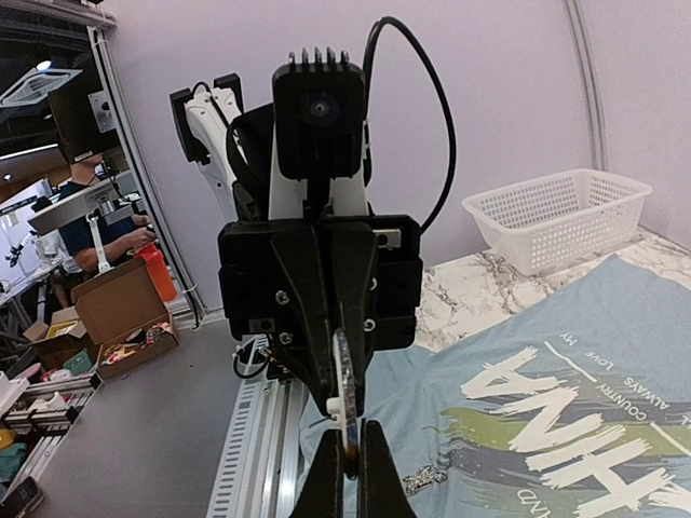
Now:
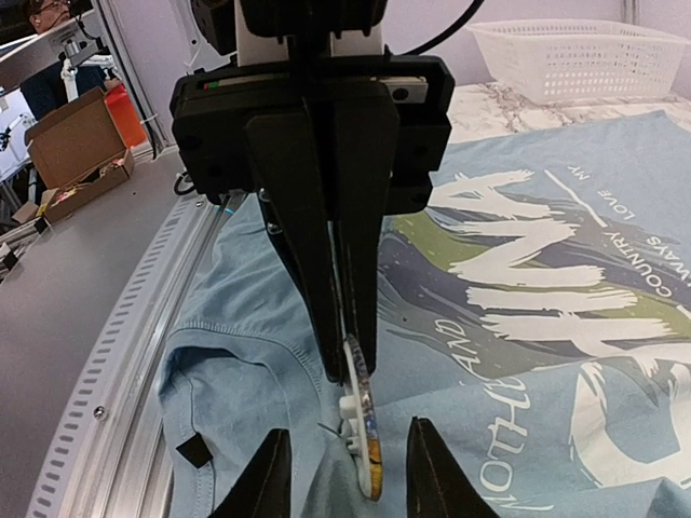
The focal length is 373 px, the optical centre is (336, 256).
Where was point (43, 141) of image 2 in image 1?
[89, 299]
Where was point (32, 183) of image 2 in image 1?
[41, 302]
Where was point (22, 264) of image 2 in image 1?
[84, 421]
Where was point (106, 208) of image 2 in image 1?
[165, 377]
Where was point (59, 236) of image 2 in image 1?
[119, 398]
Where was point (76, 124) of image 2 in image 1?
[121, 288]
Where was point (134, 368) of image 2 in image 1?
out of view
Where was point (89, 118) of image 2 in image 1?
[133, 283]
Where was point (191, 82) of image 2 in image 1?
moved
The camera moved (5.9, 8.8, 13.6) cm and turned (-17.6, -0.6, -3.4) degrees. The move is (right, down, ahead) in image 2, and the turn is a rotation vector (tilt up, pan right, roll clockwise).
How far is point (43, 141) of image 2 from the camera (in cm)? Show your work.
Same point in image 1: (89, 299)
Lens distortion: too large to triangulate
Estimated depth ≈ 59.8 cm
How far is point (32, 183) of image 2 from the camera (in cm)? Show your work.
Same point in image 1: (41, 302)
Lens distortion: too large to triangulate
Estimated depth ≈ 250.6 cm
